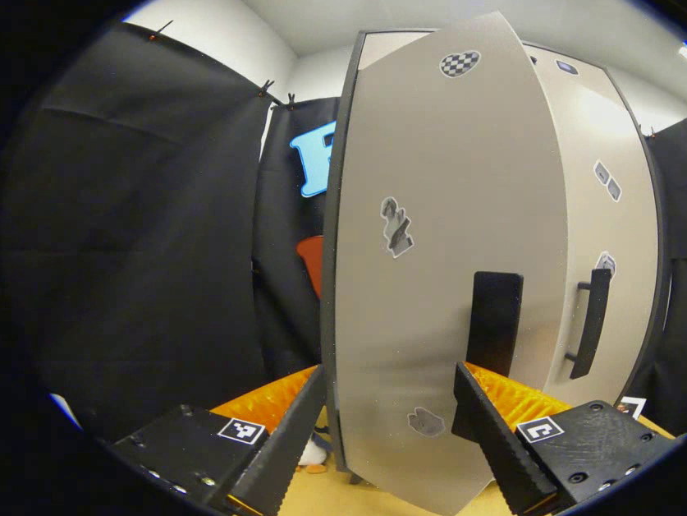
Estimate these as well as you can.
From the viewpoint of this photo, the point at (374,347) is 285 mm away.
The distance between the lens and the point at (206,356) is 767 mm.
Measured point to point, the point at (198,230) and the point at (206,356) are 469 mm apart.
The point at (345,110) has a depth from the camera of 334 mm.
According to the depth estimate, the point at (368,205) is 298 mm from the camera.
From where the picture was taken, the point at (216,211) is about 828 mm away.
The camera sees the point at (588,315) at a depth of 131 mm.
